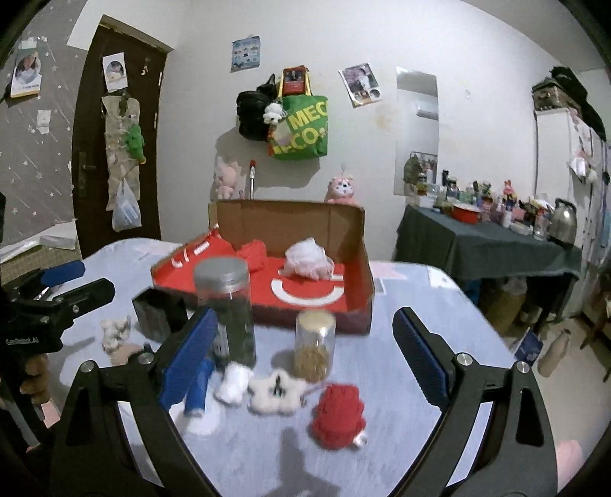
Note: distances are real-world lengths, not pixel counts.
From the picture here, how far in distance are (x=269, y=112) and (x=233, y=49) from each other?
74.9 cm

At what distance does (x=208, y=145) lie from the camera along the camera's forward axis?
56.71 inches

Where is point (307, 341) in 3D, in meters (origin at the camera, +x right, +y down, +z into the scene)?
(0.004, 0.093, 0.214)

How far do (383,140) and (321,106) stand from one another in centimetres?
44.3

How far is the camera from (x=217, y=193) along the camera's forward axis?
1.434 m

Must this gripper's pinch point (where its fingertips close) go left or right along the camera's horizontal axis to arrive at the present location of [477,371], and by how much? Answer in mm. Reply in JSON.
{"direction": "right", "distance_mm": 56}

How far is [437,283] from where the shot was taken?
1.471 feet

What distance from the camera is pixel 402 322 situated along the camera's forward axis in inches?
3.72

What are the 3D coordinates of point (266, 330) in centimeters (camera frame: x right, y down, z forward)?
(-5.1, 12.1, 31.0)

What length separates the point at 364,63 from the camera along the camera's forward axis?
1.147 m

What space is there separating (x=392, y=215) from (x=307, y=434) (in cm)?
143.7

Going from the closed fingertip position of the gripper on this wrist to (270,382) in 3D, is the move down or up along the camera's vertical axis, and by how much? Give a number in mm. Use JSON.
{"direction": "down", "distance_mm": 108}

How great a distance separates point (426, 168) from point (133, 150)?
6.253 ft

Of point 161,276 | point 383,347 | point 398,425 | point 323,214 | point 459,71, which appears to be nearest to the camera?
point 398,425

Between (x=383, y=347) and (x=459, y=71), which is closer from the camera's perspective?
(x=383, y=347)

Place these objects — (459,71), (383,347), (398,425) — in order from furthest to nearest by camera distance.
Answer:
(459,71), (383,347), (398,425)

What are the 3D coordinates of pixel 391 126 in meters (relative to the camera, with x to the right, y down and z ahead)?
(0.548, -0.727, 1.263)

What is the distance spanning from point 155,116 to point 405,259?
6.740 feet

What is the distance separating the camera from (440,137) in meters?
1.229

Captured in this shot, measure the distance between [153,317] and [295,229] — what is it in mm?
365

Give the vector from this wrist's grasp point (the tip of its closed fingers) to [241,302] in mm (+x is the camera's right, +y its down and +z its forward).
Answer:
(-60, 20, 86)

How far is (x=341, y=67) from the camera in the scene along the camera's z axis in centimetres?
117.9

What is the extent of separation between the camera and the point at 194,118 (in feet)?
4.551

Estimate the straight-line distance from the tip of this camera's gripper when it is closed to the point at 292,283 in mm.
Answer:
319

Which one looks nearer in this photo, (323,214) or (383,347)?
(383,347)

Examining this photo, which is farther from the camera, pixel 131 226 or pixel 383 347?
pixel 131 226

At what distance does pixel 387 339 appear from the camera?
0.295m
